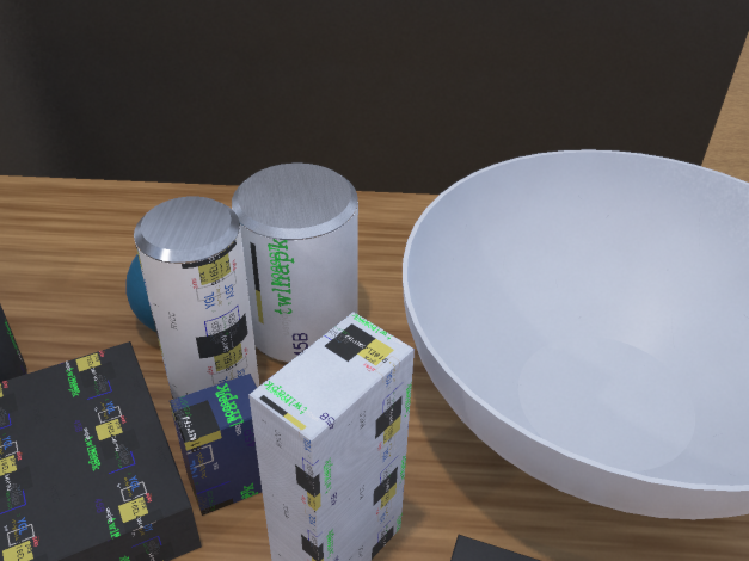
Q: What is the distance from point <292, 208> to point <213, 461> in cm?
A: 14.6
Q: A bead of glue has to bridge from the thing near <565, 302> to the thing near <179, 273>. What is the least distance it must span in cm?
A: 8.4
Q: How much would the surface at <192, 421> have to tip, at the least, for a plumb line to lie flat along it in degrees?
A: 90
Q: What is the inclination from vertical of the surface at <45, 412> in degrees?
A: 90
